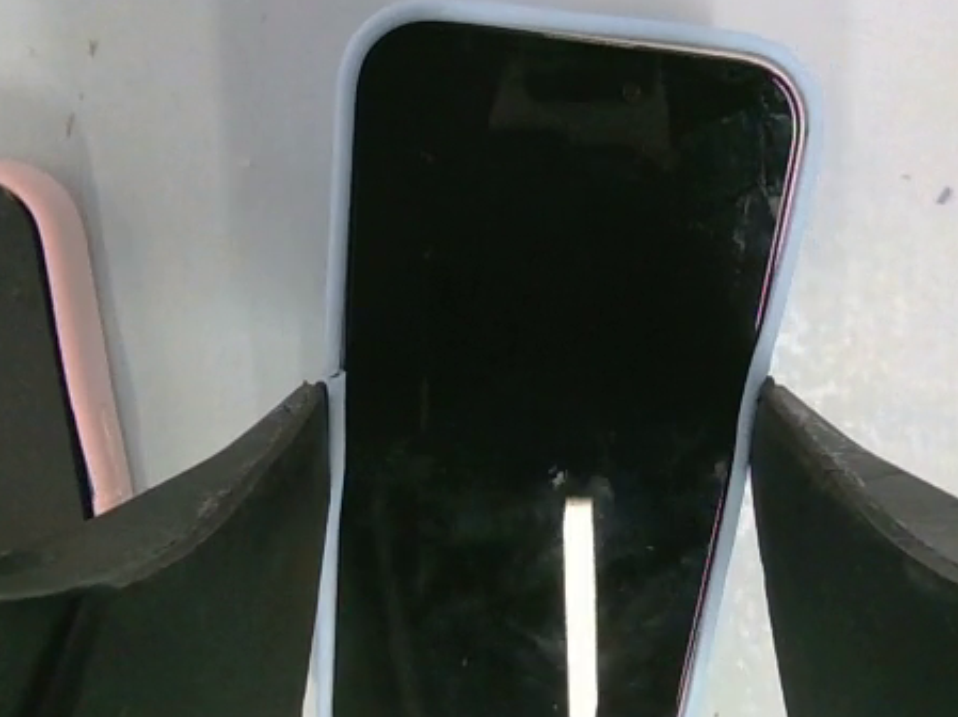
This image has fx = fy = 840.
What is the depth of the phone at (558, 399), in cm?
14.1
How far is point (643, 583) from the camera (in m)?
0.15
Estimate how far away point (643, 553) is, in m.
0.15
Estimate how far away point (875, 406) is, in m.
0.17
